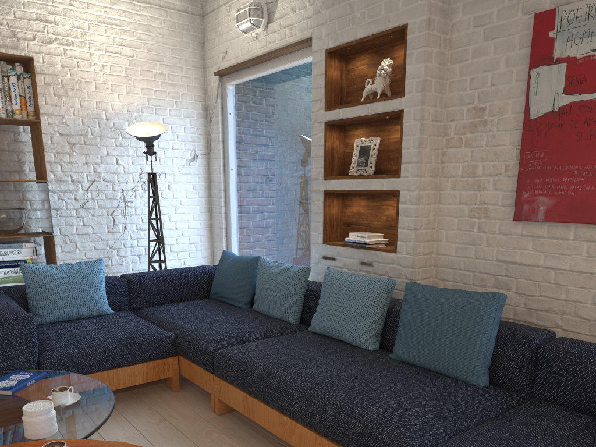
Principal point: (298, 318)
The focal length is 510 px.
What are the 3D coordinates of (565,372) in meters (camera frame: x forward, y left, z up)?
(2.07, -1.09, -0.22)

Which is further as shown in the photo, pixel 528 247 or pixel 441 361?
pixel 528 247

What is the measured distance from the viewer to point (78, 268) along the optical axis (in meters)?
3.40

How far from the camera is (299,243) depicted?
4.24 meters

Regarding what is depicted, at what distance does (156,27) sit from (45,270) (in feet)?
8.50

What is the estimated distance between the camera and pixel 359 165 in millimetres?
3287

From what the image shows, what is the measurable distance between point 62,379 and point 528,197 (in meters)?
2.41

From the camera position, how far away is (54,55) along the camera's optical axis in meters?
4.04

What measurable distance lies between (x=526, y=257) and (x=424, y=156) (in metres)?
0.79

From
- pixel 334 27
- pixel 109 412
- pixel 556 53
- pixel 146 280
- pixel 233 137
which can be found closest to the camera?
pixel 109 412

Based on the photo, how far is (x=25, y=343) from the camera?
8.69 feet

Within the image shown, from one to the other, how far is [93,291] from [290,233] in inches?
65.8

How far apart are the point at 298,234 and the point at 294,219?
0.13 meters

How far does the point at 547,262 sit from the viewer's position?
252 cm

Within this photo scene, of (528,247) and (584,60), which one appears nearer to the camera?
(584,60)

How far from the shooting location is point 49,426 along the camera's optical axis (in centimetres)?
180

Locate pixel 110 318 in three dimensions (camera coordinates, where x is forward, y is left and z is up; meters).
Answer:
(3.43, 1.27, 0.00)

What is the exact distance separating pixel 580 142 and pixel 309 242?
2.19 meters

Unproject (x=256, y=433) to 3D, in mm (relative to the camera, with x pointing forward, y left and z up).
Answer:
(2710, 222, -619)

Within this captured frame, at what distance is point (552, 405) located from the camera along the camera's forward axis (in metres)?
2.08

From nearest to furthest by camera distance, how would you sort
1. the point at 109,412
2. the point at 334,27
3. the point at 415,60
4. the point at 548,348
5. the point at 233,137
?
the point at 109,412 → the point at 548,348 → the point at 415,60 → the point at 334,27 → the point at 233,137

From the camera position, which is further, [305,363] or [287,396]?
[305,363]

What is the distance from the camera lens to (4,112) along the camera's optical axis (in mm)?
3639
